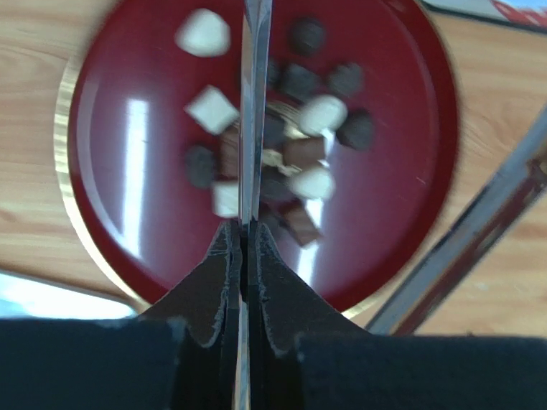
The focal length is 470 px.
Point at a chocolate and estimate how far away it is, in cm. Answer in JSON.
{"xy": [303, 151], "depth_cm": 35.2}
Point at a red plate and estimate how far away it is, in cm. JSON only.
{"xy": [150, 219], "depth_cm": 36.2}
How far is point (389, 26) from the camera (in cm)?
35.6
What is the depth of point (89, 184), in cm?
34.7
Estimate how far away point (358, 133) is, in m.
0.35
